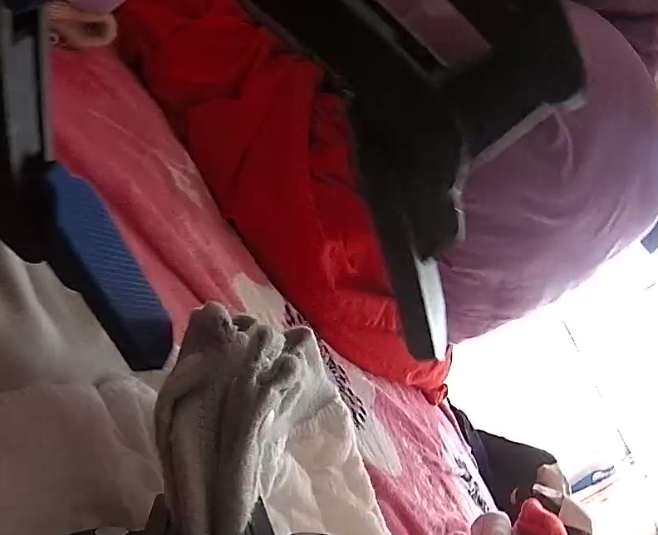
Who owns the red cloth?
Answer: I can't tell from the photo who owns it.
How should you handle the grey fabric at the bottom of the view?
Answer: I should grip it gently but firmly across several folds and lift slowly, so it doesn't slip or snag.
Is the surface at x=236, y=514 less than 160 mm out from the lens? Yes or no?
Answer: yes
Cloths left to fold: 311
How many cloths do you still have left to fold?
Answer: 311 cloths
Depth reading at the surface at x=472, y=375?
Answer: 3403 mm, roughly.
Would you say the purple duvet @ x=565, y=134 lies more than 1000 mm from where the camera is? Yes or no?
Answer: no
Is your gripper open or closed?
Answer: My gripper looks open, with its jaws apart.
